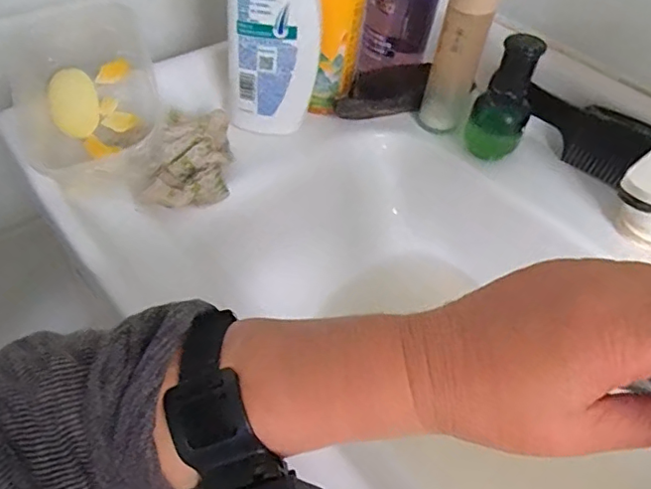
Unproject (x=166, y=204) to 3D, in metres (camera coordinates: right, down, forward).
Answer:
(-0.130, -0.033, 0.447)

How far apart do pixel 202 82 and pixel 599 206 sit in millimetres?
400

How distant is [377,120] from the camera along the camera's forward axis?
568 mm

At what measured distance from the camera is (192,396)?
24.7cm

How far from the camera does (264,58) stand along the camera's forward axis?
1.570 ft

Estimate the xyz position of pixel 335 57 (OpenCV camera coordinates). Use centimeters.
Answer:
(0.8, -17.2, 51.9)

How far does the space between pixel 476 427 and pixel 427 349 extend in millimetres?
36

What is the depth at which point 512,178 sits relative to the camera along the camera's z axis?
1.776 ft

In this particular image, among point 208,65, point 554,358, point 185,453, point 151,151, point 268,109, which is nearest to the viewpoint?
point 554,358

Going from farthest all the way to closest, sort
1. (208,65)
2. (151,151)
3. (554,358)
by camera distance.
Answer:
(208,65), (151,151), (554,358)

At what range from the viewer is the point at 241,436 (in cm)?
24.5

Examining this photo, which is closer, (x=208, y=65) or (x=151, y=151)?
(x=151, y=151)

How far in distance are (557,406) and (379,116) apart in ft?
1.32

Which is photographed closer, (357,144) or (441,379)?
(441,379)

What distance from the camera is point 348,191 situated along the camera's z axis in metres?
0.54

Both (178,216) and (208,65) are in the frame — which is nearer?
(178,216)

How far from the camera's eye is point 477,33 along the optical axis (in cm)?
49.2

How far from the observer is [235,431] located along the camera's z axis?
0.798 ft

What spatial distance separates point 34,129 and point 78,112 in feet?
0.14

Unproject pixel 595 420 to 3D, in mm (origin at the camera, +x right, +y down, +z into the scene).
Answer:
(103, 68, 224)

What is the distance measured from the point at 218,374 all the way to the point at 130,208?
9.31 inches

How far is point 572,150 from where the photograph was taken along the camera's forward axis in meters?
0.54

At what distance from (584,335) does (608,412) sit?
3.7 centimetres
